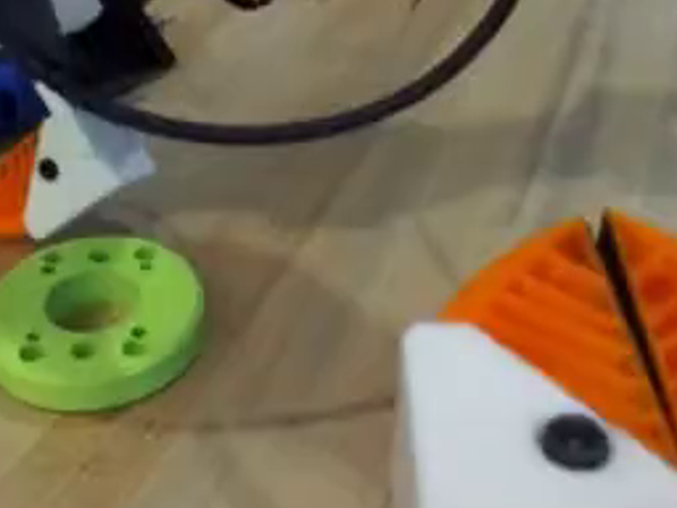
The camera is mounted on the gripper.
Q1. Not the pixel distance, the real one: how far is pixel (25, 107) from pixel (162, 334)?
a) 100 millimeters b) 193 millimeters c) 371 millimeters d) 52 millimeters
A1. b

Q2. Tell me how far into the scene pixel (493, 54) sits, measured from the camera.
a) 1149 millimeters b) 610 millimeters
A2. b

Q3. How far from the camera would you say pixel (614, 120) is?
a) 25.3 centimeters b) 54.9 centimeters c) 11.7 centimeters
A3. b

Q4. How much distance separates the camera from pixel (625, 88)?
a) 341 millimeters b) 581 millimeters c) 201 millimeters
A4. b

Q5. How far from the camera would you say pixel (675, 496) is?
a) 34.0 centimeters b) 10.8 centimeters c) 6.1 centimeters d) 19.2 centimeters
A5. b

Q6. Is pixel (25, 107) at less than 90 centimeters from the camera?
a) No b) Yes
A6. b

